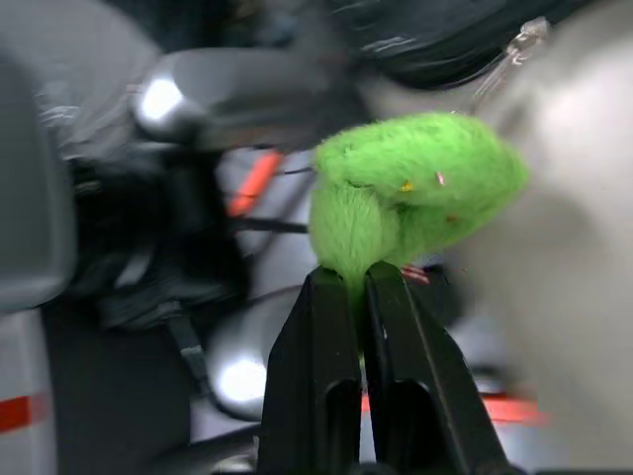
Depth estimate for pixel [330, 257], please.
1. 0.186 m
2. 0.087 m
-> 2.
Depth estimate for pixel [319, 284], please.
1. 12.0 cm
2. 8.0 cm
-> 2.
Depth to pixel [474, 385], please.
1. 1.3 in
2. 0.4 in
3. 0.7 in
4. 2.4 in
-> 4.
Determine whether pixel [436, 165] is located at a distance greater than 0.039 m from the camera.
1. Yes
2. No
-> 1.
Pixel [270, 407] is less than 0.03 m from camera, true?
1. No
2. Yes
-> 1.
